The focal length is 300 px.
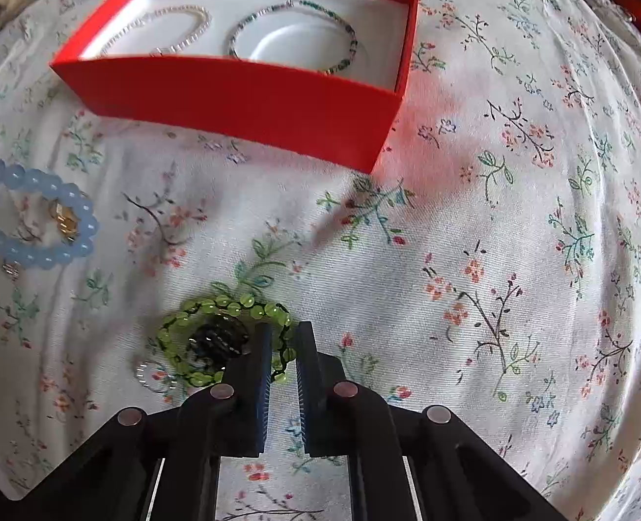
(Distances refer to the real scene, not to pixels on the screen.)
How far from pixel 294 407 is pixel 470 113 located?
7.04 inches

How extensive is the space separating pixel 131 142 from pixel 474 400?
0.22 m

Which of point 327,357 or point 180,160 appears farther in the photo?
point 180,160

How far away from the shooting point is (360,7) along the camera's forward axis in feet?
0.38

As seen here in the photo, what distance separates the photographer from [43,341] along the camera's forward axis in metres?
0.12

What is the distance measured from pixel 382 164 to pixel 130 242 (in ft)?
0.43

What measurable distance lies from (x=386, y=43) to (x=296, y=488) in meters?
0.21

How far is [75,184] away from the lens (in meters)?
0.13

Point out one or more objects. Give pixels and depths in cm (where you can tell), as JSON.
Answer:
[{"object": "bedspread", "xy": [515, 267], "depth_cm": 12.6}, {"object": "green bead bracelet", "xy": [220, 341]}, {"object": "red box", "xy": [245, 100], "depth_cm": 10.7}]

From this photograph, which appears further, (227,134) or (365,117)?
(227,134)

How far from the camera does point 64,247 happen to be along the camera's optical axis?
0.13m

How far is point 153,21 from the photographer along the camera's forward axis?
0.12 m

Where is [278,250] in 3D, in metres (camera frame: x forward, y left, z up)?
(0.129, 0.018, 0.004)

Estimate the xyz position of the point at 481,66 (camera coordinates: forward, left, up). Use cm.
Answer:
(15.2, -11.4, 12.9)

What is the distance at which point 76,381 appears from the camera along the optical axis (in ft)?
0.37

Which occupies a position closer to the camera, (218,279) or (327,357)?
(327,357)

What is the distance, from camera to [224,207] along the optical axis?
5.10 inches

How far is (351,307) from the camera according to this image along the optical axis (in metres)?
0.12
